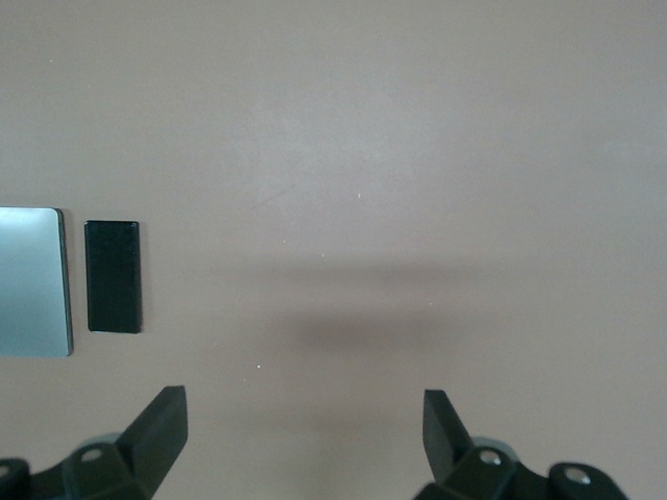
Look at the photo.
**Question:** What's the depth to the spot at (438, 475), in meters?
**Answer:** 0.130 meters.

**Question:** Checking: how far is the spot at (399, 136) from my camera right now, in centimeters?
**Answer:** 52.8 centimeters.

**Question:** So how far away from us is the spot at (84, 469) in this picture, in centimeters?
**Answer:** 10.0 centimeters.

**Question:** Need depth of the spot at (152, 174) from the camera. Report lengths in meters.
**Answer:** 0.542 meters.

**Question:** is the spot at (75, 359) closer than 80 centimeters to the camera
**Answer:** Yes.

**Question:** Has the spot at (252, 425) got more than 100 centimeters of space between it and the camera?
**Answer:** No.

